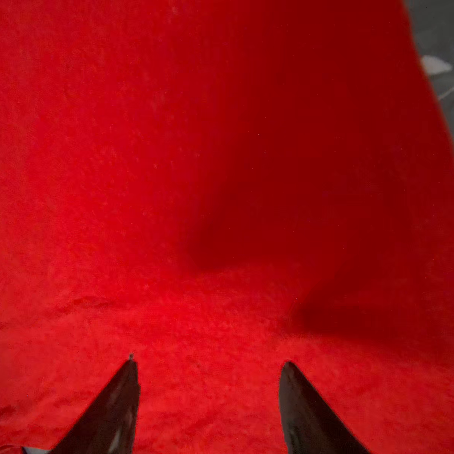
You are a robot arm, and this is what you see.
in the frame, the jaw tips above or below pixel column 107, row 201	below
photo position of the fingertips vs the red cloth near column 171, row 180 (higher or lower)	lower
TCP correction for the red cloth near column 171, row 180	left by 0.016m and up by 0.053m
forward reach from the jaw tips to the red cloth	0.050m
